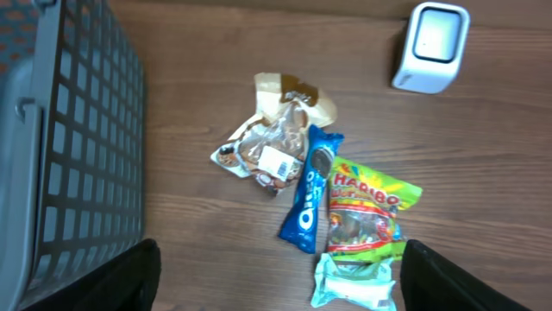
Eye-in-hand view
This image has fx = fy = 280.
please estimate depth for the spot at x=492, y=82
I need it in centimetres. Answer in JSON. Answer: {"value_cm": 51.6}
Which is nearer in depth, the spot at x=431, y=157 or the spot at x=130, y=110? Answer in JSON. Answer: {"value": "spot at x=130, y=110"}
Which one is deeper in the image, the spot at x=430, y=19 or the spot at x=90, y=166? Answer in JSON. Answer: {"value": "spot at x=430, y=19"}
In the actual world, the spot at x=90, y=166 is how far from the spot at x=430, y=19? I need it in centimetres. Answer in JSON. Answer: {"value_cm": 52.4}
